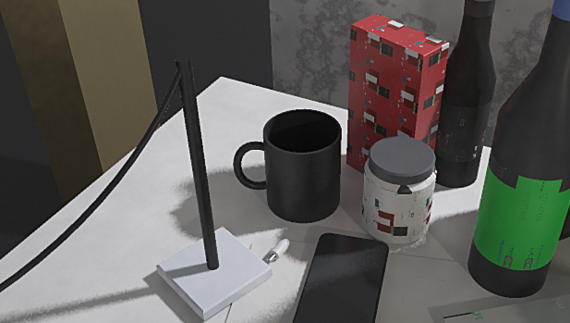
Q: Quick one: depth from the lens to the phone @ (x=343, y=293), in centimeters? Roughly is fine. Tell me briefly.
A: 64cm or so.
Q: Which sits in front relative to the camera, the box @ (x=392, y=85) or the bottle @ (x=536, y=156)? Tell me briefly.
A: The bottle is closest.
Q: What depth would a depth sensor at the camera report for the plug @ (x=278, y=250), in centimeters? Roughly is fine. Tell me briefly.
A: I'd estimate 69cm.
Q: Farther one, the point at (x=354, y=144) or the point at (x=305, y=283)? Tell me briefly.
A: The point at (x=354, y=144), by depth.
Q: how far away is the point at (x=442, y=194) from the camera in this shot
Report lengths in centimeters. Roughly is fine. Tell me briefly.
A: Depth: 77cm.
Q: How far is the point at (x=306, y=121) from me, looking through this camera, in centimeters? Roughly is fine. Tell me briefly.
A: The point at (x=306, y=121) sits about 75cm away.
